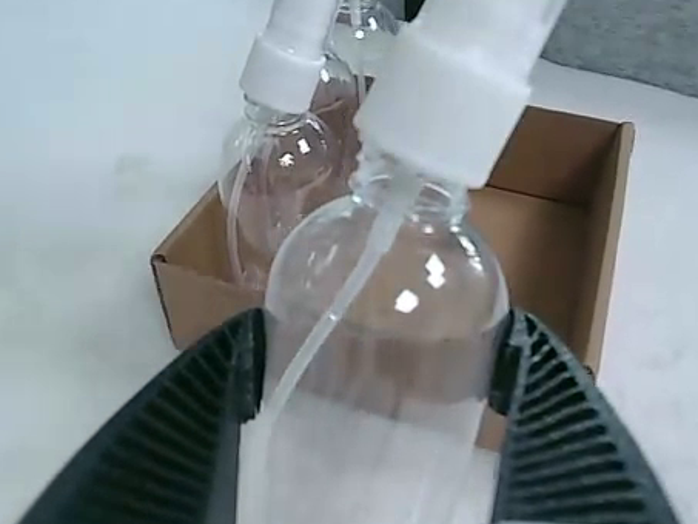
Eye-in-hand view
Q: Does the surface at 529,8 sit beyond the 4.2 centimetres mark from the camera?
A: yes
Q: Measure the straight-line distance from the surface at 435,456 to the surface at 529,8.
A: 8.0 centimetres
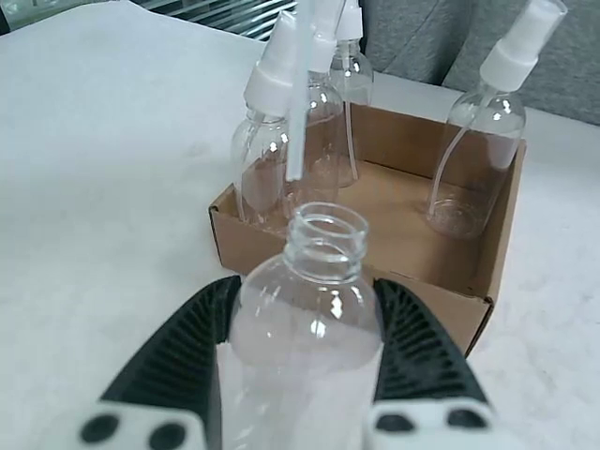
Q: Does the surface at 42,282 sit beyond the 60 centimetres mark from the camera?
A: no
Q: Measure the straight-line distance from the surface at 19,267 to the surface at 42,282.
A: 2.3 centimetres
